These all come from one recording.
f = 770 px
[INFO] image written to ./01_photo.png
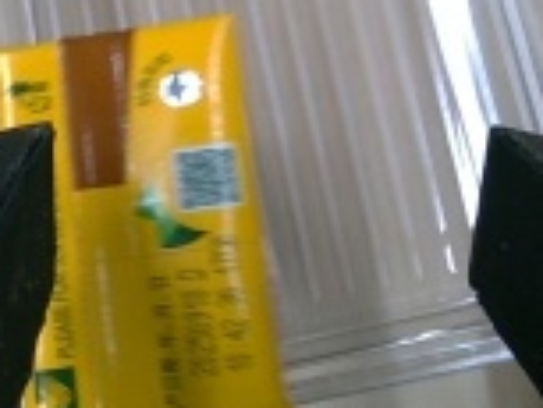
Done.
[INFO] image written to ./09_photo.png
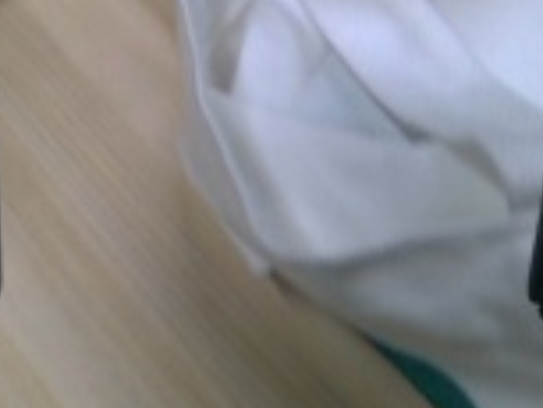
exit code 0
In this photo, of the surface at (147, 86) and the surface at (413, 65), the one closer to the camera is the surface at (413, 65).
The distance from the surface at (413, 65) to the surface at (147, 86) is eight centimetres.
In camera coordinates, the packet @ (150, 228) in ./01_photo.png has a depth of twelve centimetres.
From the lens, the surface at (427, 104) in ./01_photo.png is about twenty-four centimetres away.
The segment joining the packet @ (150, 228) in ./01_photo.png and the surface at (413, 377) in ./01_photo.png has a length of thirteen centimetres.
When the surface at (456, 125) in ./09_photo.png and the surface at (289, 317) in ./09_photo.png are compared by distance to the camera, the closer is the surface at (456, 125) in ./09_photo.png.
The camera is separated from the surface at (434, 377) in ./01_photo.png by twenty-three centimetres.
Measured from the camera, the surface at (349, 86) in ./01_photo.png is twenty-four centimetres away.
